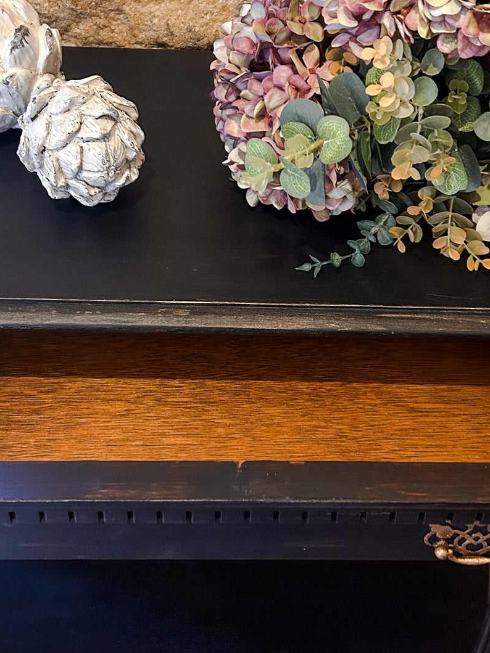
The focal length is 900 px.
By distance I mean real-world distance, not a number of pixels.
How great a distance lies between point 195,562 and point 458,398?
1.50ft

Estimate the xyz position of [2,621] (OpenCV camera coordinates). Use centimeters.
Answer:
(-32, 39, 122)

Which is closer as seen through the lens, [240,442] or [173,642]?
[240,442]

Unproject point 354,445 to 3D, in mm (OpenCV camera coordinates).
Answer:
(120, 130, 998)

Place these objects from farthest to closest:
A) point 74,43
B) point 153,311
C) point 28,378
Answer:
point 74,43
point 28,378
point 153,311

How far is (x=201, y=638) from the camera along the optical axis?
121 centimetres

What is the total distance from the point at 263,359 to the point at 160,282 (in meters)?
0.21

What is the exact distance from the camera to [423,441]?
1.01 metres

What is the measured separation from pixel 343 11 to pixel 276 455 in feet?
1.53

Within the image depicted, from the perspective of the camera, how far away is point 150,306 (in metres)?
0.89

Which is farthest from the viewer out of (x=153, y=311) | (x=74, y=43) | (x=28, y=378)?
(x=74, y=43)

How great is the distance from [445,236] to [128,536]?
448mm

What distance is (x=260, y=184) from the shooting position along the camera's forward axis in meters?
0.91

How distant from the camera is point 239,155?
0.94m

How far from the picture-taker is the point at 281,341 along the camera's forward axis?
43.2 inches

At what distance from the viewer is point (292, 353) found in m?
1.08

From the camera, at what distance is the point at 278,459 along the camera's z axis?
0.97 meters

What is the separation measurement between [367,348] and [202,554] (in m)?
0.34

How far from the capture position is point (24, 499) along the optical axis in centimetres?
83

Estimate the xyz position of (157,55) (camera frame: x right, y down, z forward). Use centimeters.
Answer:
(-12, -36, 117)

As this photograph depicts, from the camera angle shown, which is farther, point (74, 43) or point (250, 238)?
point (74, 43)

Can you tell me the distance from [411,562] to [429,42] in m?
0.76

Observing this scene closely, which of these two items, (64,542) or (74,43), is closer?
(64,542)
